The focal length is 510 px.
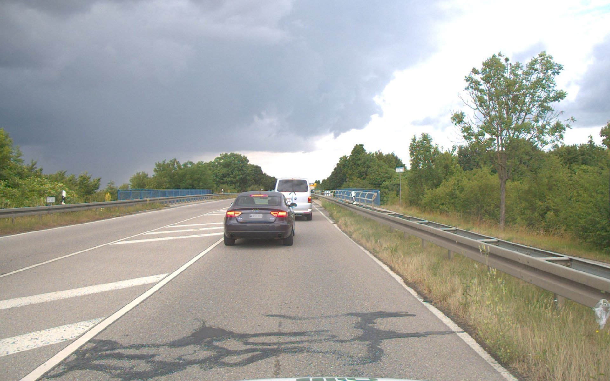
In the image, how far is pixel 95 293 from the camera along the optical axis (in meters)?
7.40

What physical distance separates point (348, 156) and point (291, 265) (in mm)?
67351

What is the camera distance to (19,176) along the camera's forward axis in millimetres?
26900

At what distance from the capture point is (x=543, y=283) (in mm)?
5487

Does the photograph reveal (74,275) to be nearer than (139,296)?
No

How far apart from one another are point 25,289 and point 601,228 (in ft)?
38.7

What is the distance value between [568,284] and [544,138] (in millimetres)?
14292

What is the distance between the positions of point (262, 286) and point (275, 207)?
4978 millimetres

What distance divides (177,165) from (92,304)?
6308 centimetres

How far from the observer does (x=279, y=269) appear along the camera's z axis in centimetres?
961

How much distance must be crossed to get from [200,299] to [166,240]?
8.24 metres

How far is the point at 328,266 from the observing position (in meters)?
9.92

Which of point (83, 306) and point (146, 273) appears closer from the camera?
point (83, 306)

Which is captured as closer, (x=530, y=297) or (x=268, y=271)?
(x=530, y=297)

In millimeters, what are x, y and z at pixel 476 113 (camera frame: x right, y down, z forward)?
(6184, -2620, 19087)

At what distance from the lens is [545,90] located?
711 inches

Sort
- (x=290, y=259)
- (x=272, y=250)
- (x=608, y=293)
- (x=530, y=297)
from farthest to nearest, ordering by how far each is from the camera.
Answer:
1. (x=272, y=250)
2. (x=290, y=259)
3. (x=530, y=297)
4. (x=608, y=293)

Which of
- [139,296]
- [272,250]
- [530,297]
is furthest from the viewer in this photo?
[272,250]

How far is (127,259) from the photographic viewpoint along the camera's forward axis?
35.7 ft

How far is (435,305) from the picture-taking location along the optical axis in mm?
6725

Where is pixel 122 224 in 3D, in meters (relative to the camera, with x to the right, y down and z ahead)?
(-7.85, 1.49, 21.45)

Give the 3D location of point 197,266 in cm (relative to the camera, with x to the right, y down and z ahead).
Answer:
(-220, 148, 1001)

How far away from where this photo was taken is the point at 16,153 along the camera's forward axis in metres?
28.4
